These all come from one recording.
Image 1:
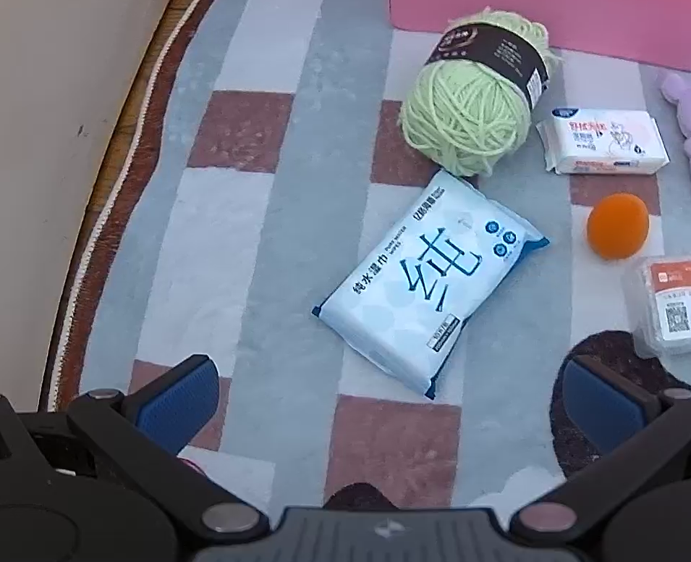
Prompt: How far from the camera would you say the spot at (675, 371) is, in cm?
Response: About 29.0 cm

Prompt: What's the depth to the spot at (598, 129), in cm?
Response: About 32.5 cm

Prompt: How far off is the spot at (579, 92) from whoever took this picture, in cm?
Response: About 36.3 cm

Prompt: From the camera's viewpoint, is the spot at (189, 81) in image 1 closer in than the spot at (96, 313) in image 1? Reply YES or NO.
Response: NO

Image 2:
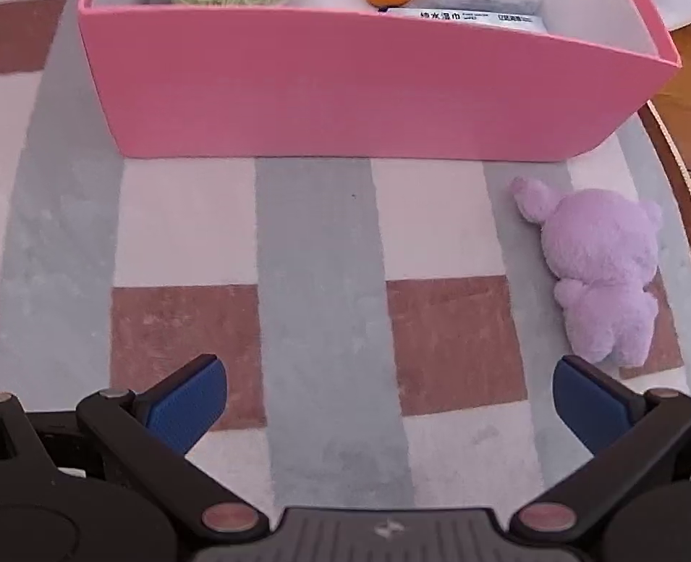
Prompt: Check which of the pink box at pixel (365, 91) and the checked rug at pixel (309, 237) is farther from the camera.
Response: The checked rug

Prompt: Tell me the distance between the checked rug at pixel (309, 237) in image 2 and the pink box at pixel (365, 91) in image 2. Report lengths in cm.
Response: About 7.9 cm

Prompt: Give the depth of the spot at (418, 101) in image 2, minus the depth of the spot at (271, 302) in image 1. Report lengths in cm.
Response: -8.3 cm

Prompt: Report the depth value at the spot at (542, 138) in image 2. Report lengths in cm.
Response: About 28.7 cm

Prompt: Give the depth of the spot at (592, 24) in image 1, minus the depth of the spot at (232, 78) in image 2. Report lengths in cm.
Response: 12.6 cm

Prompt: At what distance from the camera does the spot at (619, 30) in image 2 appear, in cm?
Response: About 26.4 cm

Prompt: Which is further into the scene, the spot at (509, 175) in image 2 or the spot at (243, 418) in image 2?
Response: The spot at (509, 175) in image 2

